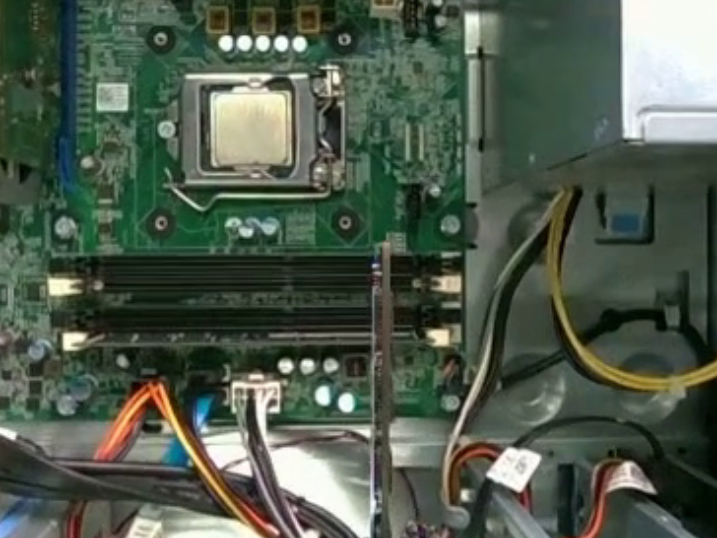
> is the CPU socket at x=262, y=133 narrow enough for a gripper opening of 10 cm?
(A) No
(B) Yes
B
> Must the motherboard at x=166, y=64 go left or right to be in the horizontal centre of the picture?
(A) right
(B) left
A
